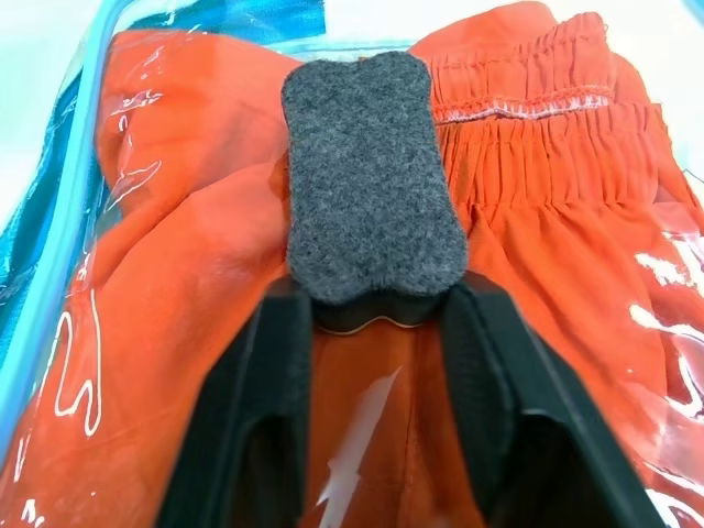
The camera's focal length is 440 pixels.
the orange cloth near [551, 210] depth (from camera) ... 102 mm
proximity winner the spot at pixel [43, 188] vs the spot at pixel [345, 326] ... the spot at pixel [345, 326]
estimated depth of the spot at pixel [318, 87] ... 101 mm
